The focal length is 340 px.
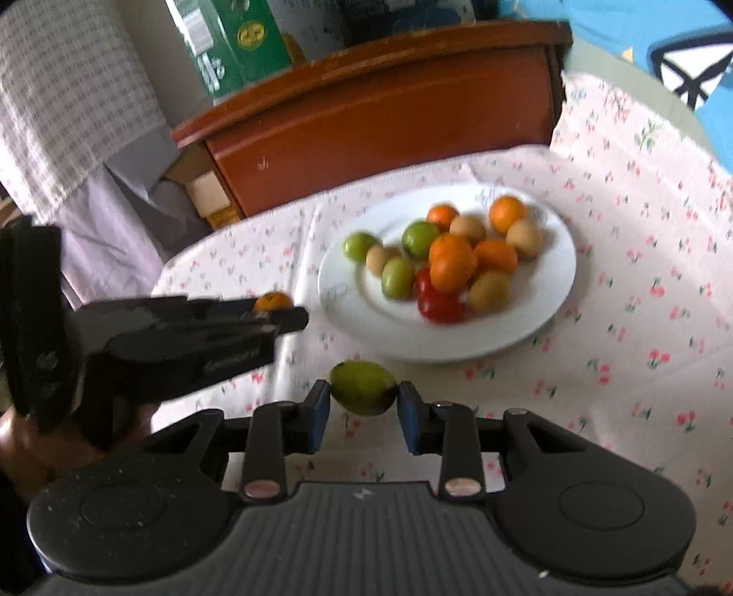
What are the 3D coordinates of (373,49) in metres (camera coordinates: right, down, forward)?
(0.011, -0.263, 0.273)

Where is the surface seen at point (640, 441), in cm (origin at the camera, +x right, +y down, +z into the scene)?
(14.4, 6.9, 12.3)

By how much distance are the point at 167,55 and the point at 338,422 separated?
85.5 cm

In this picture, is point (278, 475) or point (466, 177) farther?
point (466, 177)

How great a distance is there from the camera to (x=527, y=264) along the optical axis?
22.7cm

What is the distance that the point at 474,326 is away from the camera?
0.206 meters

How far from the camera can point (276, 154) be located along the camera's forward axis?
1.245 ft

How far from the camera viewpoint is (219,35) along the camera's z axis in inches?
10.17

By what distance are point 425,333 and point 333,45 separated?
48.4 centimetres

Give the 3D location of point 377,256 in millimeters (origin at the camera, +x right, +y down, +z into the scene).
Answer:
(11, -39, 255)

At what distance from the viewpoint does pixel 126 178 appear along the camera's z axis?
0.461m

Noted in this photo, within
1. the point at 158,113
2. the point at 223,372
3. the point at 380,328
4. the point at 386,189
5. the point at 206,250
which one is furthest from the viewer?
the point at 158,113

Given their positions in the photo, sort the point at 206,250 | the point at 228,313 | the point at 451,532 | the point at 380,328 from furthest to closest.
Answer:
1. the point at 206,250
2. the point at 380,328
3. the point at 228,313
4. the point at 451,532

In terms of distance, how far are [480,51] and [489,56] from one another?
0.038ft

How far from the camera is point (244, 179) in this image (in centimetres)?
40.2

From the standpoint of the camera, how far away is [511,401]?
17.2 centimetres

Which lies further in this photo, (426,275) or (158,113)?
(158,113)

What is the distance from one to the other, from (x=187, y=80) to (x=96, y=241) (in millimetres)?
440

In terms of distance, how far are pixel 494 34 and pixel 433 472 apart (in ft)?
1.289

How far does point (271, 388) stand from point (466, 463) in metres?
0.193

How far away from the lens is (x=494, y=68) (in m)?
0.289

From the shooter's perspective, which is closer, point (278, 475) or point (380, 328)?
point (278, 475)

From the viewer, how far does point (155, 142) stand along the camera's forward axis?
52.7 centimetres
